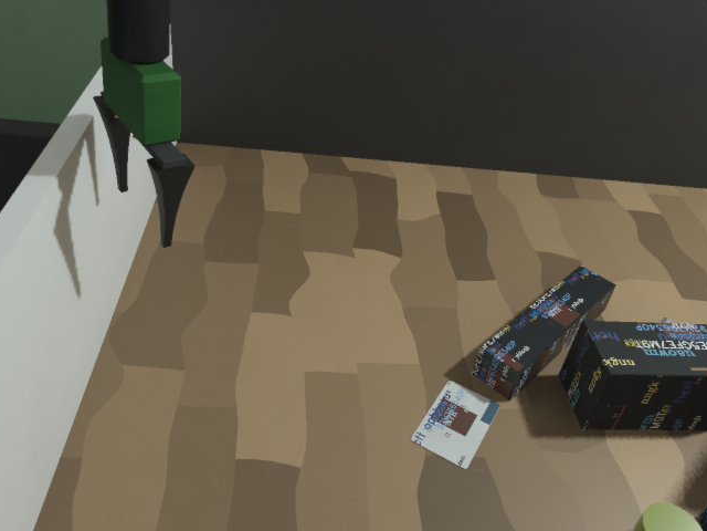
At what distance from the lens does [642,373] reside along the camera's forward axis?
572mm

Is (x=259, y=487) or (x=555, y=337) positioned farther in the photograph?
(x=555, y=337)

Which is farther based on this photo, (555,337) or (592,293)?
(592,293)

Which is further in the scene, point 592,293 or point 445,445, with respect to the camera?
point 592,293

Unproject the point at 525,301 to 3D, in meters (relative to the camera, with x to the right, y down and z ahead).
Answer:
(0.196, 0.041, 0.754)

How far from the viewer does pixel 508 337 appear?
2.112ft

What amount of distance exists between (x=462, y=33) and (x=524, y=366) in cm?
46.8

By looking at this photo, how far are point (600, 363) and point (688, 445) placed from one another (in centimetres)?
12.7

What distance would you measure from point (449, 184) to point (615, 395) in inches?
17.18

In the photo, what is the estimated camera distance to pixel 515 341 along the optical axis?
25.24 inches

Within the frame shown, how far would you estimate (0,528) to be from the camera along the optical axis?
42.5 centimetres

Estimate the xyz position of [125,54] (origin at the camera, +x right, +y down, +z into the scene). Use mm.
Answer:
(-153, -141, 450)

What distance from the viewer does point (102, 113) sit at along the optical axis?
53.0 centimetres

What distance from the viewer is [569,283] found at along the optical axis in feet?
2.376

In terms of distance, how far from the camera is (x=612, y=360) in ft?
1.908

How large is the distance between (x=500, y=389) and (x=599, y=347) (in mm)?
100

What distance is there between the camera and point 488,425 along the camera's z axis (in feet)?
1.983
